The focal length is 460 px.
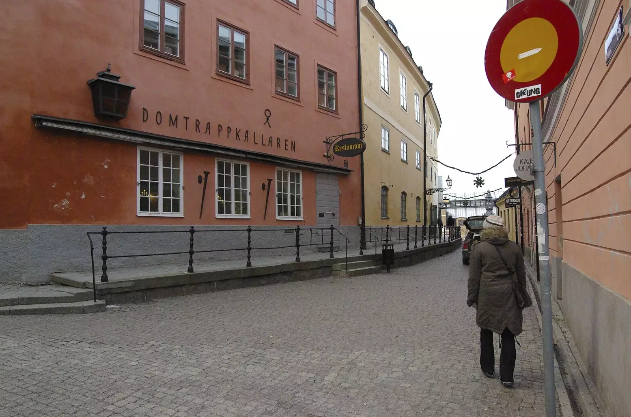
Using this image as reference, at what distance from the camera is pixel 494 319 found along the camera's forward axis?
4631 mm

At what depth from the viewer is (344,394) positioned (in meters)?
4.27

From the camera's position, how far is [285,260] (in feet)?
41.3

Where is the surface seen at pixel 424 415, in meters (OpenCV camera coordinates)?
(0.90, 1.71, 3.83)

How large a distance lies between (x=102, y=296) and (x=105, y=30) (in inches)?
239

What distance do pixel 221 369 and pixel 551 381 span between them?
10.4ft

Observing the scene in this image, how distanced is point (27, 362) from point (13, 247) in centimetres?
471

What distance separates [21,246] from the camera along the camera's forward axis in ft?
28.7

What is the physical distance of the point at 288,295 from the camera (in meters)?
9.80

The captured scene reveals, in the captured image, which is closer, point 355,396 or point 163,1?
point 355,396

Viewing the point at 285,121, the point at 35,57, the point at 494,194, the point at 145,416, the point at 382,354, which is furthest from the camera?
the point at 494,194

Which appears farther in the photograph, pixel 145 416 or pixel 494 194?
pixel 494 194

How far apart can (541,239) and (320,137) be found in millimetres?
13813

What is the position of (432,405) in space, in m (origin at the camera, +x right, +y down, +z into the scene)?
(1.02, 1.72, 4.03)

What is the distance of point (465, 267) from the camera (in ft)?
57.4

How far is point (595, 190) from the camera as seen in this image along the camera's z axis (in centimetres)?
486

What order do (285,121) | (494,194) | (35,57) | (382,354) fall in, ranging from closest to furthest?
(382,354)
(35,57)
(285,121)
(494,194)

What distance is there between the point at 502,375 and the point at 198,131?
9799mm

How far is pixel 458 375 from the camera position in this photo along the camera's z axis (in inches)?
190

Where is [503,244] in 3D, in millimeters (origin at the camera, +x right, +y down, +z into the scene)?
(1929, 374, 4760)

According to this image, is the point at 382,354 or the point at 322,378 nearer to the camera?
the point at 322,378

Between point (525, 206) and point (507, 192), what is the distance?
878cm

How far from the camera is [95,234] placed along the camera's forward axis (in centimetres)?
982
